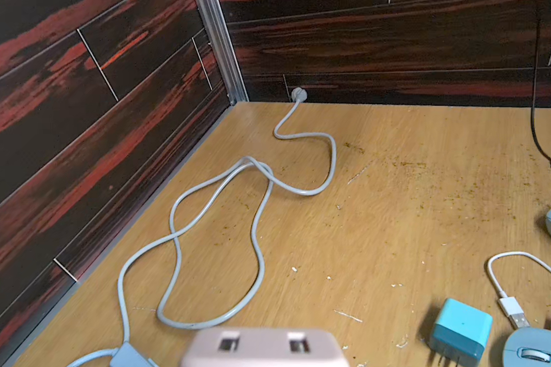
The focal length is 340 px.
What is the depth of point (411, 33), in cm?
54.6
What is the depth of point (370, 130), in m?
0.561
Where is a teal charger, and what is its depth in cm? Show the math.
Location: (462, 325)
Endpoints: (450, 358), (472, 307)
Size in the image = √((472 - 450)² + (358 - 307)²) = 56 px
Physical size ≈ 4.8 cm
Depth = focal length × physical size / size in the image = 340 × 4.8 / 56 = 29.1 cm
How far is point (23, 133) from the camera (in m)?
0.436
